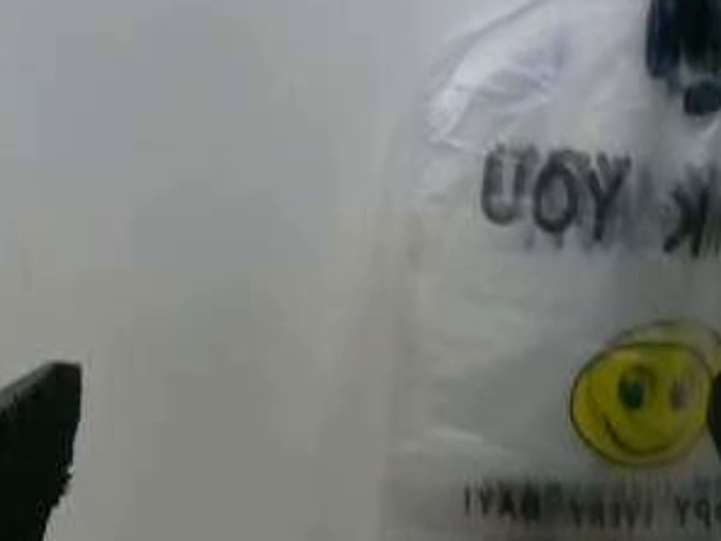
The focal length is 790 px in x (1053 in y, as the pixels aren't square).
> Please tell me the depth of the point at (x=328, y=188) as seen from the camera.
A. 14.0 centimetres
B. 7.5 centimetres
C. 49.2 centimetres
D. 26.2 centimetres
C. 49.2 centimetres
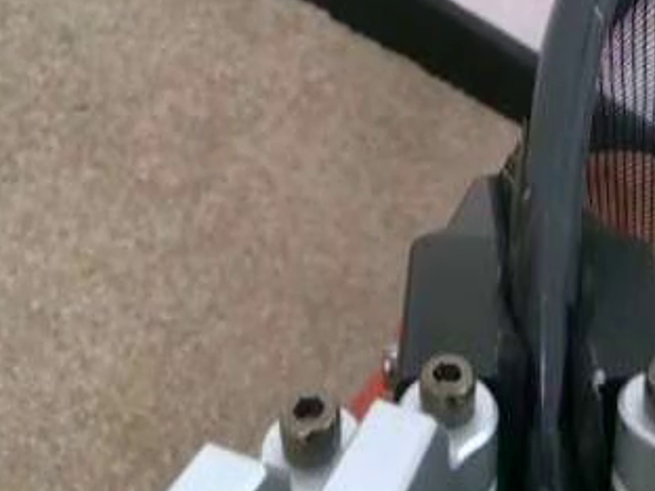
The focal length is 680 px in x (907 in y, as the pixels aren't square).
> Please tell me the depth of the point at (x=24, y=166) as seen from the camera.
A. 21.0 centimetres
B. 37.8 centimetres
B. 37.8 centimetres
